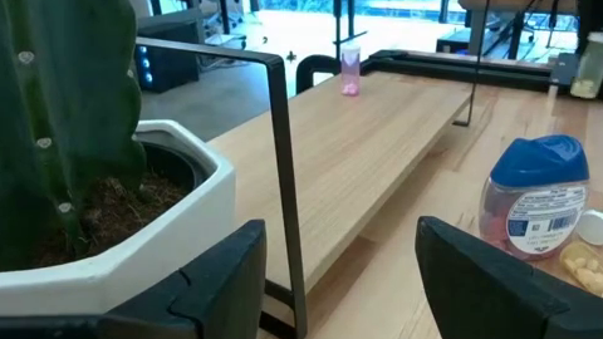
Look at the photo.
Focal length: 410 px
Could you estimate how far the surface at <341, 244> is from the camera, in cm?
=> 27.8 cm
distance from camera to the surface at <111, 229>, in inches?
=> 6.3 in
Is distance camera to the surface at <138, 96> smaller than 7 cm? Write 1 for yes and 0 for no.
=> 0
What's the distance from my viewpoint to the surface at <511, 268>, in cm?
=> 7.3 cm
